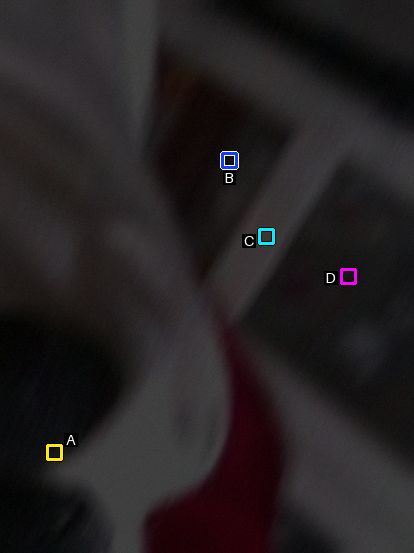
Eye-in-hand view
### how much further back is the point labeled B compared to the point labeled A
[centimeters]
about 99.7cm

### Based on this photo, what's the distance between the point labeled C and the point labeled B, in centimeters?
about 11.0cm

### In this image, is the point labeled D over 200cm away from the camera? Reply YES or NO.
NO

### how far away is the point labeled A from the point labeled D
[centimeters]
about 96.6cm

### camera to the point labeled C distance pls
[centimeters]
about 104.0cm

